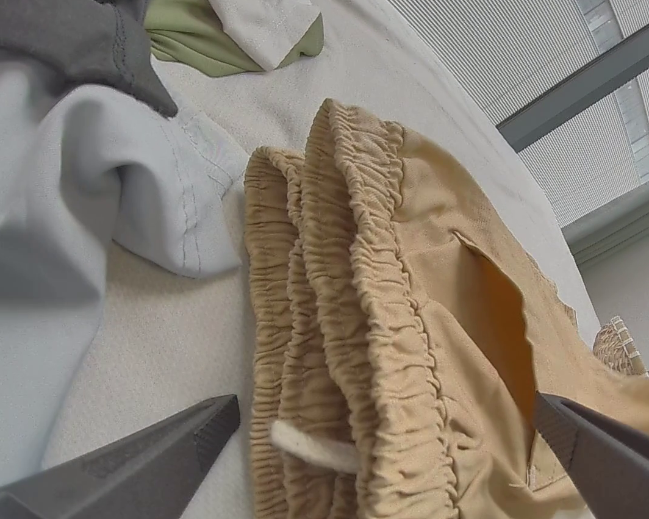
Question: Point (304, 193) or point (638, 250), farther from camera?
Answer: point (638, 250)

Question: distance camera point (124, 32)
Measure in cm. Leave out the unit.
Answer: 8.2

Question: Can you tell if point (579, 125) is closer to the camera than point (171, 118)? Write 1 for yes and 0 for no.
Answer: 0

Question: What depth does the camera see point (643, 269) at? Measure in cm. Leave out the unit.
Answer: 127.0

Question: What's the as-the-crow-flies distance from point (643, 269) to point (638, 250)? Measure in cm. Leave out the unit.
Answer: 12.9

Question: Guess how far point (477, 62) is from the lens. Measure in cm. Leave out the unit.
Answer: 99.5

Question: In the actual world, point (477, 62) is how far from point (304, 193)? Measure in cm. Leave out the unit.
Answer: 130.4

